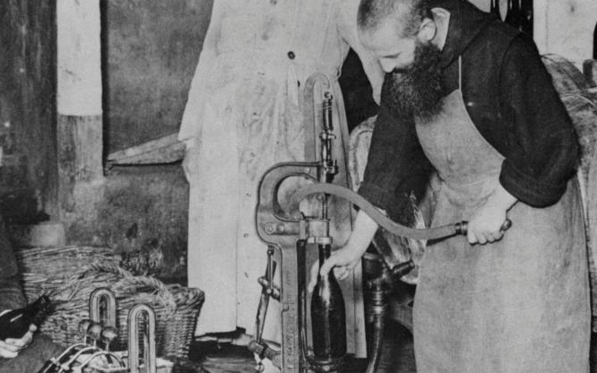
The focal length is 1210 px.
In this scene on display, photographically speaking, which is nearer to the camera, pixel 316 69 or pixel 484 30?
pixel 484 30

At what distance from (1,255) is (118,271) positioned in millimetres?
1629

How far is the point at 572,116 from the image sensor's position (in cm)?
497

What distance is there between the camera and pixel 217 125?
6368 mm

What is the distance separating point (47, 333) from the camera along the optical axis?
554 cm

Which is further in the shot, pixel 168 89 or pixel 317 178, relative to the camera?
pixel 168 89

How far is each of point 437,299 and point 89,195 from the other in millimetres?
4395

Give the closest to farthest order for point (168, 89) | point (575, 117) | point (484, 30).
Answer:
1. point (484, 30)
2. point (575, 117)
3. point (168, 89)

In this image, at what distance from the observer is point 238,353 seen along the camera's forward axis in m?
6.97

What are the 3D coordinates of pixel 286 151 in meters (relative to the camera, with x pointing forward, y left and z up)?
(6.29, 0.06, 0.18)

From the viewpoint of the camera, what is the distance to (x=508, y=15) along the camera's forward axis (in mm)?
7248

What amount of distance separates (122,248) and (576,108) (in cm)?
411

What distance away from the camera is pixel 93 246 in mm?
8203

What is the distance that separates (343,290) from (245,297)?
2.12ft

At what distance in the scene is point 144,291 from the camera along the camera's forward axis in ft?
20.0

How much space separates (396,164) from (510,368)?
819 mm

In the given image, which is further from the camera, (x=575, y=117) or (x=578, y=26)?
(x=578, y=26)

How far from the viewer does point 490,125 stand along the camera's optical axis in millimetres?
3991

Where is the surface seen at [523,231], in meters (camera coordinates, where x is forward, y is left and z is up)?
(3.99, -0.74, -0.15)

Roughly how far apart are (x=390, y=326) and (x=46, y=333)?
8.62 feet

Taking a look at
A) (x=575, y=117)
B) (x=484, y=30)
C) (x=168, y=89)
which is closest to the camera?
(x=484, y=30)

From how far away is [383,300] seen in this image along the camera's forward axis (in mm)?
5780

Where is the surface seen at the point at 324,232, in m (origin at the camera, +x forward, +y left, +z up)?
(4.24, -0.09, -0.16)
